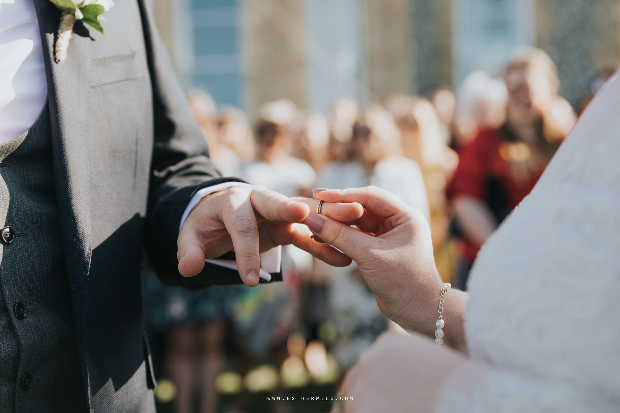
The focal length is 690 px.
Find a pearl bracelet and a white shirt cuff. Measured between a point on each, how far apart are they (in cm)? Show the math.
Pearl bracelet: pixel (440, 318), depth ≈ 55.5 cm
White shirt cuff: pixel (265, 257), depth ≈ 63.0 cm
Difference across the image ≈ 15.1 cm
Depth difference = 63.0 − 55.5 = 7.5 cm
Straight-line distance = √(difference across the image² + depth difference²) = √(15.1² + 7.5²) = 16.9 cm
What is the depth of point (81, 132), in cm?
54.8
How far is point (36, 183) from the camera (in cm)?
54.2
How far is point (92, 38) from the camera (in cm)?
57.7
